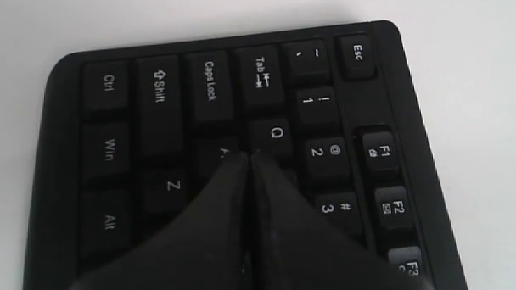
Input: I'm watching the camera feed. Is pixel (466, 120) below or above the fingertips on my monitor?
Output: above
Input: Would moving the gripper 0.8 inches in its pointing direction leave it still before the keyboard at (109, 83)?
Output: yes
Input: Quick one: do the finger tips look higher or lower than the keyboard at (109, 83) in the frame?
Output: lower
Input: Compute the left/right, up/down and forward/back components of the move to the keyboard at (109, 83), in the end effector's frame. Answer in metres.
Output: left by 0.049 metres, up by 0.022 metres, forward by 0.042 metres
